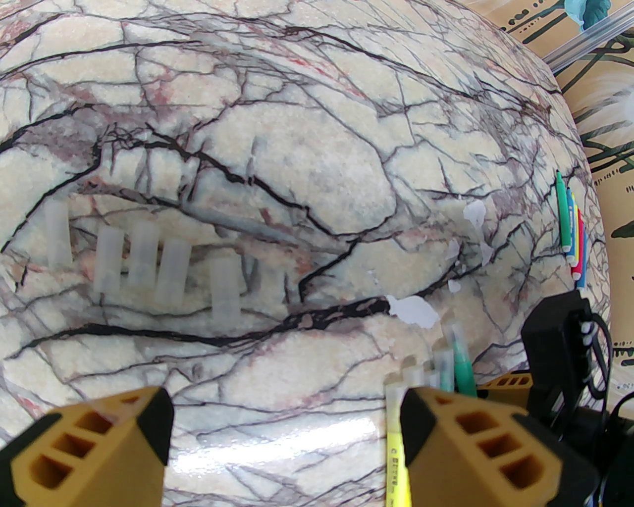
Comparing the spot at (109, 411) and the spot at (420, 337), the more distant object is the spot at (420, 337).
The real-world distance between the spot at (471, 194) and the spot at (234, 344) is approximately 235 millimeters.
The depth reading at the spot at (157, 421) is 80 millimeters.
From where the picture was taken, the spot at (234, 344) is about 179 millimeters away.
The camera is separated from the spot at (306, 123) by 219 millimeters.
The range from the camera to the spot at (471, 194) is 262 millimeters.
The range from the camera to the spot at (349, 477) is 183 millimeters.
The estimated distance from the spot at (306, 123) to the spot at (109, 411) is 206 millimeters.
